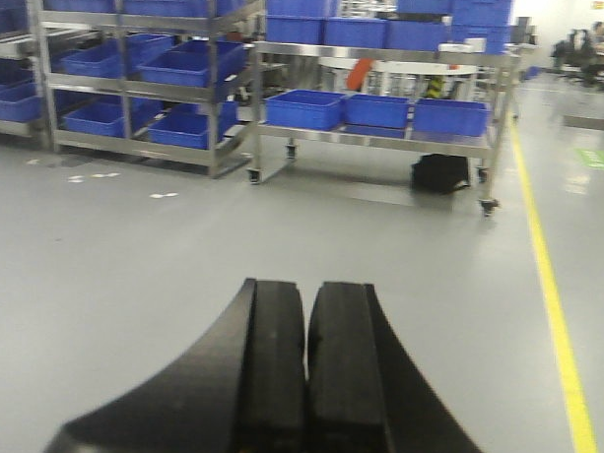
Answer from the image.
1. Say whether the spot at <436, 343> sits closer to the lens than the spot at <306, 172> does. (Y/N)
Y.
2. Say whether the spot at <512, 359> sits closer to the lens than the spot at <52, 161> does. (Y/N)
Y.
3. Say whether the spot at <305, 355> sits closer to the lens than the spot at <222, 188> does. (Y/N)
Y.
4. At what distance from the camera does the spot at <89, 111> appear? Tell me briefly.
Around 3.53 metres.
5. Quick check: how far is the spot at <52, 161> from the spot at <305, 355>? Tell me briefly.
Around 3.71 metres.
